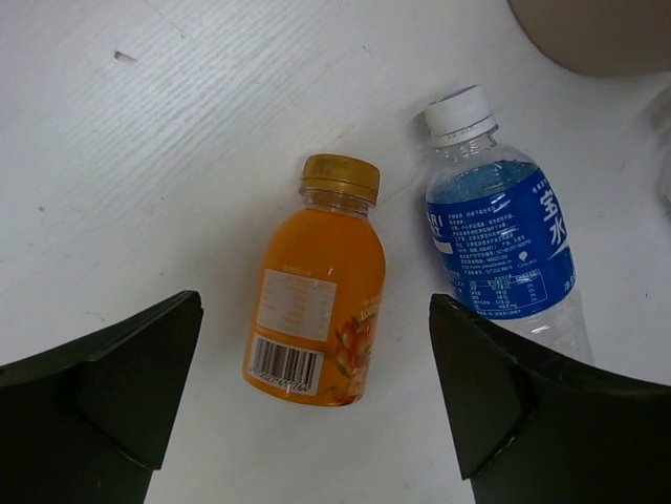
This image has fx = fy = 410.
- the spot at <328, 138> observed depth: 22.5 centimeters
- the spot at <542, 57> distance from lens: 23.3 centimeters
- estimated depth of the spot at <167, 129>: 21.0 centimeters
